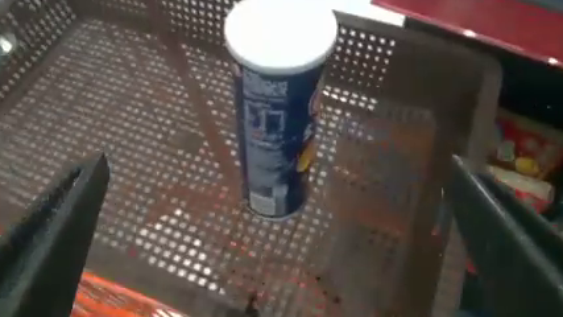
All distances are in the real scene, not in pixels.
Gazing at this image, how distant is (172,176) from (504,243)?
0.414 metres

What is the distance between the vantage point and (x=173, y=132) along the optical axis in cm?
50.6

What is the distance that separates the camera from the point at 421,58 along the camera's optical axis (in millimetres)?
486

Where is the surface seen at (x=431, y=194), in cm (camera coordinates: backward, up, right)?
(-45.3, -3.7, 15.0)

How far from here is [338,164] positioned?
0.489 m

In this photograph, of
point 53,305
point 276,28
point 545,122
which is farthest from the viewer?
point 545,122

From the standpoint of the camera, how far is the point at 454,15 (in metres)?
0.473

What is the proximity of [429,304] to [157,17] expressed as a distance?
455mm

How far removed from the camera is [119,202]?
46.1cm

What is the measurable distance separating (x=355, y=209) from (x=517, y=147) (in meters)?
0.442

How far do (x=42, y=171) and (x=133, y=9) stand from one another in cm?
24.0

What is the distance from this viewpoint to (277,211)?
17.40 inches

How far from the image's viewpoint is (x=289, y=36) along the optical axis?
0.293 m

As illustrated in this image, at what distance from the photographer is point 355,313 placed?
40.7cm

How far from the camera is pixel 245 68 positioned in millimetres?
287

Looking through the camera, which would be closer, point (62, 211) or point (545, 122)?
point (62, 211)

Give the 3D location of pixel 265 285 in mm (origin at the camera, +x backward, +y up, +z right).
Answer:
(-421, -125, -15)

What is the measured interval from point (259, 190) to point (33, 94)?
0.323m

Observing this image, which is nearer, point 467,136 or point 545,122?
point 467,136

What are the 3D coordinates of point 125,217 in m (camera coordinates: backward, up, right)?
(-0.453, -0.063, -0.167)

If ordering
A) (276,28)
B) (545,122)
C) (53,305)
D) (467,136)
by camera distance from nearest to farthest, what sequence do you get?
(53,305), (276,28), (467,136), (545,122)
